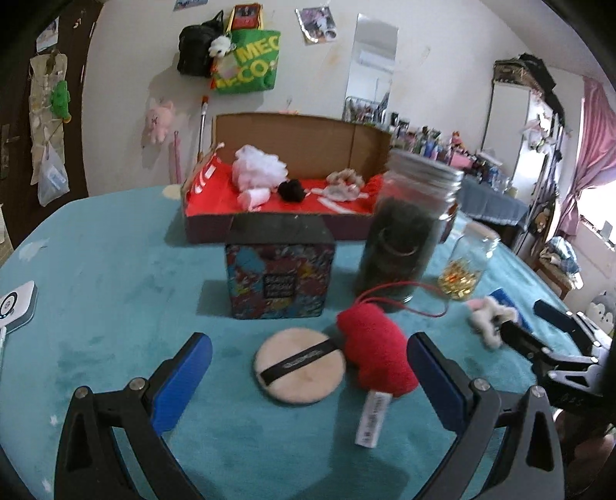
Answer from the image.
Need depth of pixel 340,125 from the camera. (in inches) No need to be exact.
17 in
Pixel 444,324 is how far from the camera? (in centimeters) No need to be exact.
18 cm
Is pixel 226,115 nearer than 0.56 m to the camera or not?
yep
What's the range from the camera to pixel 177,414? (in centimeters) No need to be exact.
7 cm
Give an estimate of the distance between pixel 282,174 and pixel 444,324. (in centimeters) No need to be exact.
32 cm
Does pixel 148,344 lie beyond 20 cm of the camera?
nope
